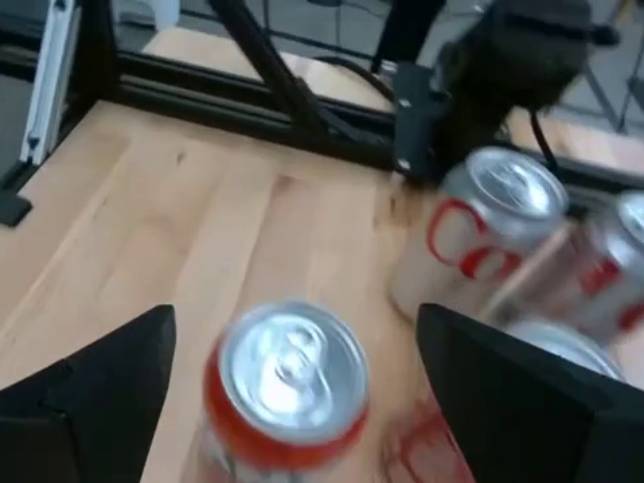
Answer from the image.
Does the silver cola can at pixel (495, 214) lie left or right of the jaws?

right

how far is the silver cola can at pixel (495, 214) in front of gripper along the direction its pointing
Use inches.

5.1 in

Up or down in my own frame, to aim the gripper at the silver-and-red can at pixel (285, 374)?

down

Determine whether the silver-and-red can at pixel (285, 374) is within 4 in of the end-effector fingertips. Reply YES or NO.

YES

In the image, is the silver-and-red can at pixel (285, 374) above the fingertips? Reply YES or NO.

NO

